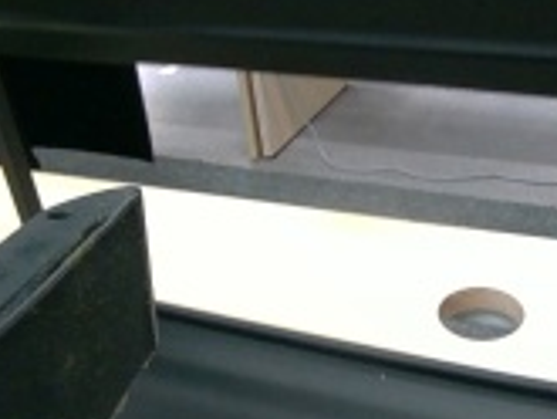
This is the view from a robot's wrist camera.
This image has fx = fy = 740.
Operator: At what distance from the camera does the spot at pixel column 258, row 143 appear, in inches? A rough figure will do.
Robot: 71
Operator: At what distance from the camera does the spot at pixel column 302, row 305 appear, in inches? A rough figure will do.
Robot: 16
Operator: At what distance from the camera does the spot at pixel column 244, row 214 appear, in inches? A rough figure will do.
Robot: 20
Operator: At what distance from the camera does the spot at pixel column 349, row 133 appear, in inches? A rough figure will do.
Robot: 75
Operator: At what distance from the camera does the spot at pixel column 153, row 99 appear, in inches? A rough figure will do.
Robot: 87
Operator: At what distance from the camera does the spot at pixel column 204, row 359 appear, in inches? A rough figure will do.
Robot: 15
